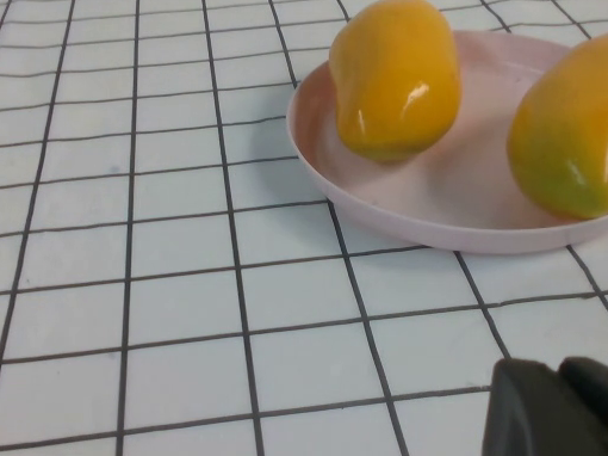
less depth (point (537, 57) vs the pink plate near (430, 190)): The pink plate near (430, 190).
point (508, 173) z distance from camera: 14 inches.
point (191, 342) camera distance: 11 inches.
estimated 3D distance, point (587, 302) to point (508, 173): 3 inches.
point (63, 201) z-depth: 14 inches.
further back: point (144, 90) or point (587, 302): Point (144, 90).
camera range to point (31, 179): 15 inches.
